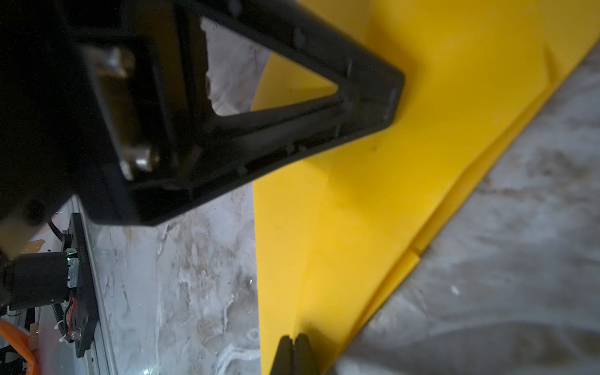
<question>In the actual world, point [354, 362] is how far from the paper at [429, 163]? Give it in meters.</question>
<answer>about 0.062 meters</answer>
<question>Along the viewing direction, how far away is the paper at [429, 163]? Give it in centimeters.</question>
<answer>about 7.2 centimeters</answer>
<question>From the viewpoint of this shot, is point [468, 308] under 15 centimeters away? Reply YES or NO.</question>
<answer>YES</answer>
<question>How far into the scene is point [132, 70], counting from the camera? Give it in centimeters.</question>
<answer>about 5.4 centimeters</answer>
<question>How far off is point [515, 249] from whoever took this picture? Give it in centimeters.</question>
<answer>about 6.0 centimeters</answer>
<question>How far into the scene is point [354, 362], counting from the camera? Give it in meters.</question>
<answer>about 0.081 meters</answer>
